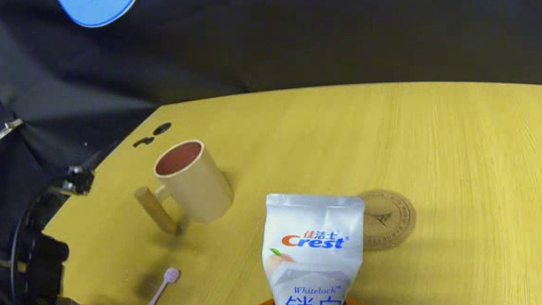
<question>Tell me how far into the scene pixel (76, 227) sits, measured from the camera.</question>
<answer>0.517 m</answer>
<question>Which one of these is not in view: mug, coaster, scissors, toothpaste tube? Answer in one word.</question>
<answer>Scissors</answer>
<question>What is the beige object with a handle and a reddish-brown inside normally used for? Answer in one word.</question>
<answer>Drinking</answer>
<question>Which of pixel (265, 93) or the black cloth wall near (305, 32) is the shorter distance from the camera?</question>
<answer>the black cloth wall near (305, 32)</answer>
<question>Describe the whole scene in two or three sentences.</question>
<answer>A yellowish wooden table holds a beige mug with a reddish-brown inside, a white Crest toothpaste tube, a round brown coaster and part of a toothbrush. Dark sheeting hangs behind the table. Part of a blue object shows at the top left, and some dark equipment is at the left edge.</answer>
